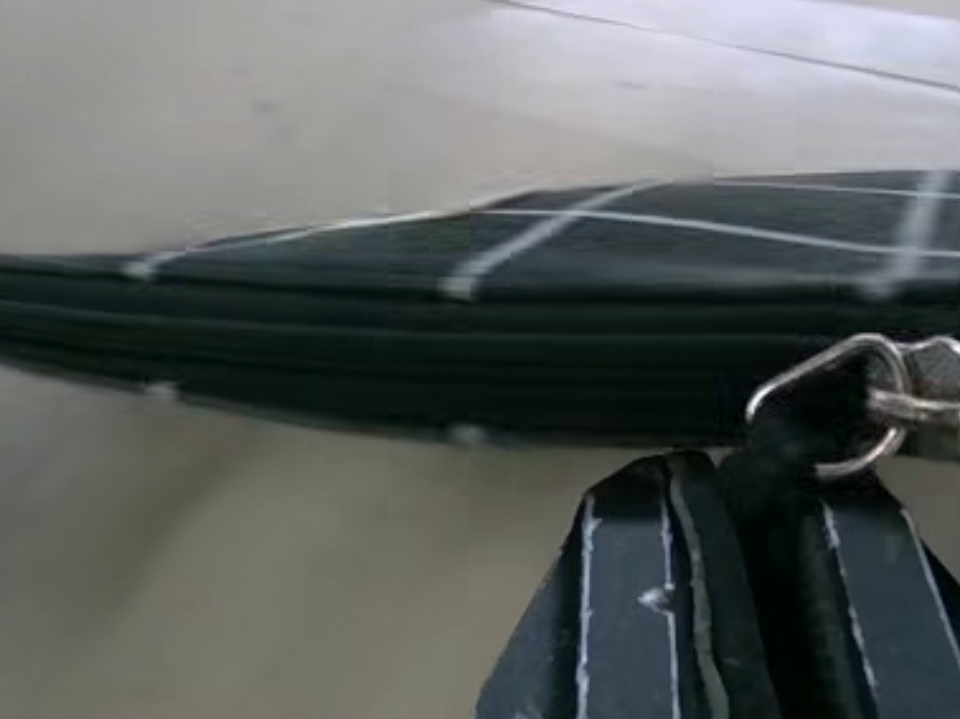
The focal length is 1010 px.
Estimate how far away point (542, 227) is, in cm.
11.1
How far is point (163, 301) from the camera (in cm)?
11.4
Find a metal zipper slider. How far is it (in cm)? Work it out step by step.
Position in the image: (933, 397)
Edge pixels: (868, 333), (888, 455)
Apparent size = √((888 − 868)² + (455 − 333)²) = 124 px
Actual size ≈ 1.0 cm
Distance from the camera = focal length × actual size / apparent size = 1010 × 1.0 / 124 = 8.1 cm
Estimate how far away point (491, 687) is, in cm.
6.6
